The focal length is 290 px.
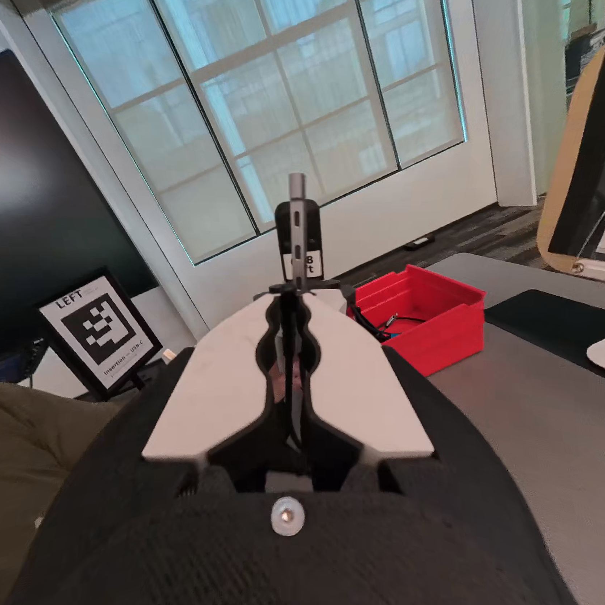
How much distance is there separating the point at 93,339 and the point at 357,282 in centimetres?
239.8

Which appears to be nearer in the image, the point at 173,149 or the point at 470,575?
the point at 470,575

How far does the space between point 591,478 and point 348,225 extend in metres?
2.89

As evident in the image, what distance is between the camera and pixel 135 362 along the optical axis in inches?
33.89

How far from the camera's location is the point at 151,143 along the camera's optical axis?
252.5 cm

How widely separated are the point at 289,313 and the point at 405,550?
0.11 meters

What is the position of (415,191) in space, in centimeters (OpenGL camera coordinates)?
(112.6, 112.0, -304.1)

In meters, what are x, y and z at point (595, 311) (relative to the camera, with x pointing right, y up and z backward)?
(0.435, -0.015, -0.452)

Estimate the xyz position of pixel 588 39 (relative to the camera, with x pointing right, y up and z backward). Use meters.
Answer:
(2.267, 2.094, -2.505)

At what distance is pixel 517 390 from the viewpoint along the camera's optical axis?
1.258 feet

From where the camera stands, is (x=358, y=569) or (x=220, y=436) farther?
(x=220, y=436)

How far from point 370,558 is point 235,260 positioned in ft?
9.67

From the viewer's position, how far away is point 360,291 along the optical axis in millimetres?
603

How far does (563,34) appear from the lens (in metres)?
2.50

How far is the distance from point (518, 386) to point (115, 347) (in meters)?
0.93

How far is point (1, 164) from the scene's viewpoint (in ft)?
3.69

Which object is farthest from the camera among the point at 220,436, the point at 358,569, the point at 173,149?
the point at 173,149

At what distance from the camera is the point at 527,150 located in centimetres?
273.3

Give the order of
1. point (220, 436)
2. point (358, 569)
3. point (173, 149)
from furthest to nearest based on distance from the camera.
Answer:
point (173, 149)
point (220, 436)
point (358, 569)

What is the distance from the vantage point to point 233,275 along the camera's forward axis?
2.91 meters

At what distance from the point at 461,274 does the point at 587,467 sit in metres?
0.48

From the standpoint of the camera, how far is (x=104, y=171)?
93.90 inches

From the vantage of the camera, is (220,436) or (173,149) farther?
(173,149)
